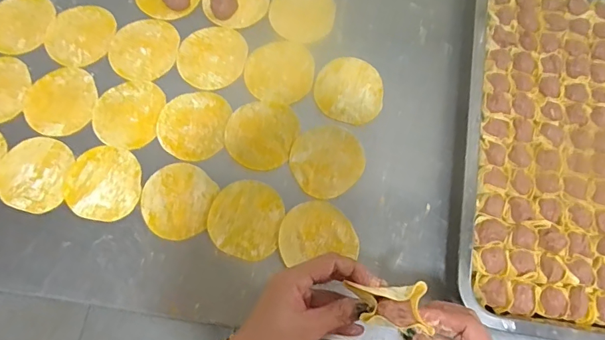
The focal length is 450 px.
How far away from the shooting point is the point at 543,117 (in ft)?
1.578

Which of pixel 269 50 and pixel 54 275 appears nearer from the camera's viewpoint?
pixel 54 275

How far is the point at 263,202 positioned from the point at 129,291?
0.536 feet

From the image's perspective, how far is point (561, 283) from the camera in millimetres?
433

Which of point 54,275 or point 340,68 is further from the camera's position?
point 340,68

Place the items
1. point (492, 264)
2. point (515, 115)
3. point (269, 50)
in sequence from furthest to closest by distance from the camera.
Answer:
point (269, 50), point (515, 115), point (492, 264)

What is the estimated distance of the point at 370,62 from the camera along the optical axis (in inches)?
21.09

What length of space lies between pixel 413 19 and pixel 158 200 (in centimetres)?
37.4

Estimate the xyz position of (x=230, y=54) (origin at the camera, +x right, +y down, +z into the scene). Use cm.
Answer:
(-8.7, -14.0, 53.8)

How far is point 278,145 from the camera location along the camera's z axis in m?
0.503

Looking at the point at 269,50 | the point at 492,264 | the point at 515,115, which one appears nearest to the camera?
the point at 492,264

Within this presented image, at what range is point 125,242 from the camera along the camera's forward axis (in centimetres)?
47.6

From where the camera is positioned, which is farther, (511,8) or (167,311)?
(511,8)

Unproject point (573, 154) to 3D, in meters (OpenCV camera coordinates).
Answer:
(0.291, -0.017, 0.470)

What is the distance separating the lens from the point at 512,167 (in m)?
0.466

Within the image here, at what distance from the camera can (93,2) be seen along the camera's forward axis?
0.566m

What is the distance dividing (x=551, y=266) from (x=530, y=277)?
0.023m

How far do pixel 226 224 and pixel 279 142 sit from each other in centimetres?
10.8

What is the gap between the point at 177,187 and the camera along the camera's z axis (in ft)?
1.613

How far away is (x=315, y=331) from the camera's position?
34.6 centimetres

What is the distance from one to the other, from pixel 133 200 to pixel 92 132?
94 millimetres

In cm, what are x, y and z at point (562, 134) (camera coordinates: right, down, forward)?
(28.3, -3.9, 47.6)

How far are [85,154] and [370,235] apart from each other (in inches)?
12.84
